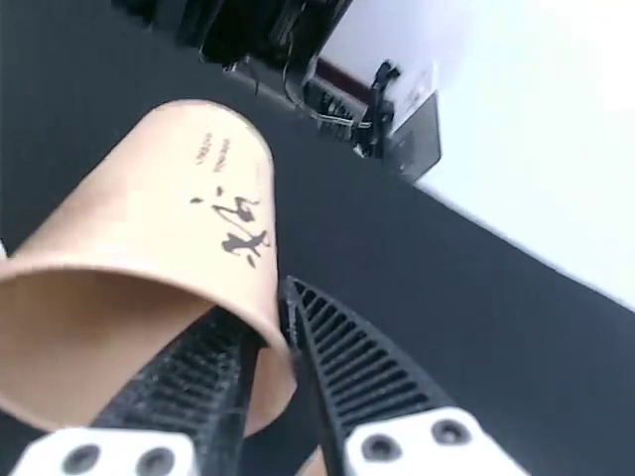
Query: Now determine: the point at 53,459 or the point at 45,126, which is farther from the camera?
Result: The point at 45,126.
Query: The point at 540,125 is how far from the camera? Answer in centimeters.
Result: 96.8 cm.
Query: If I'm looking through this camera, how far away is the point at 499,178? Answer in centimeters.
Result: 101.1 cm.
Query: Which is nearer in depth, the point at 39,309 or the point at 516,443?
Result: The point at 39,309.
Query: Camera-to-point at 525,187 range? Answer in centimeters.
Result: 94.3 cm.
